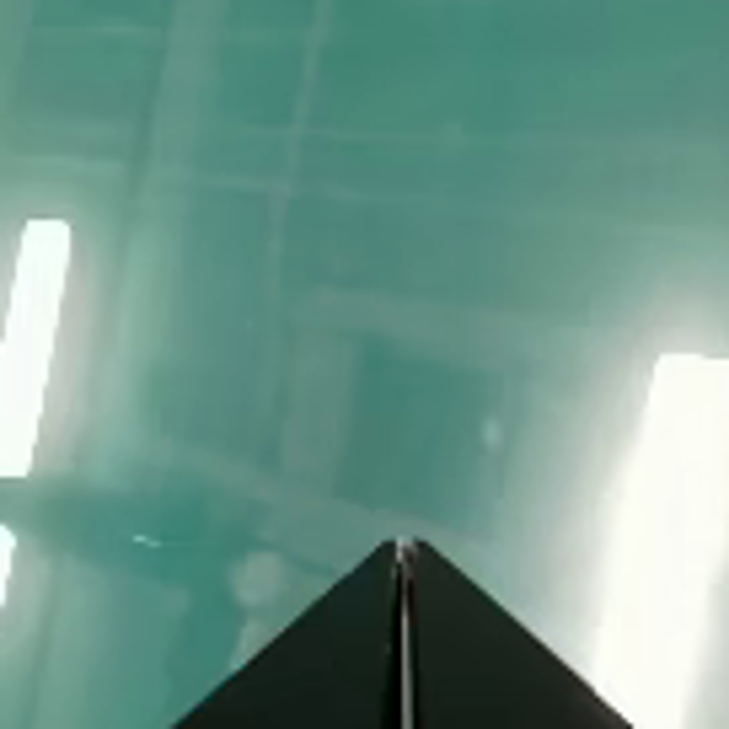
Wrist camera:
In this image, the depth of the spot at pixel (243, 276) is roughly 0.461 m.
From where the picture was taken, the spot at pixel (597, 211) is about 0.405 m away.
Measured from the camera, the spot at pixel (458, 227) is 0.426 m away.
